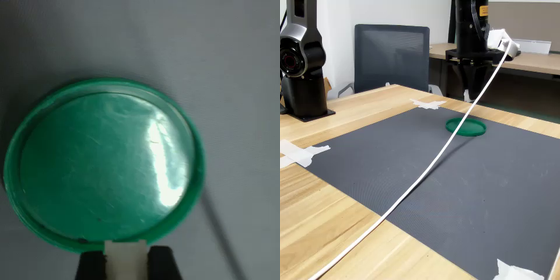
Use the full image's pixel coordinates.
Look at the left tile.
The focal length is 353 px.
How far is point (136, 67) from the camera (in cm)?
14.5
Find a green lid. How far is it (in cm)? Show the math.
Position in the image: (101, 166)
Edge pixels: (3, 165), (203, 165)
Span in the image = 203 − 3 = 200 px
True span ≈ 8.9 cm
Distance = focal length × true span / span in the image = 353 × 8.9 / 200 = 15.7 cm
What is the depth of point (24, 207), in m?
0.16
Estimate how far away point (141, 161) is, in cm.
16.0
